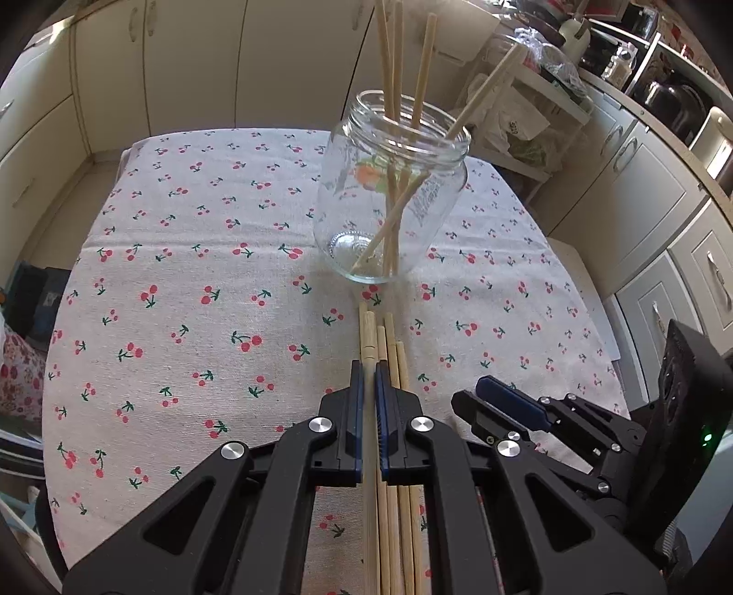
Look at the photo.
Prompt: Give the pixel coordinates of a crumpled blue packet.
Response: no crumpled blue packet in this image

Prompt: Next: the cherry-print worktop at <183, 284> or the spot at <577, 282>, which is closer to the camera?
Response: the cherry-print worktop at <183, 284>

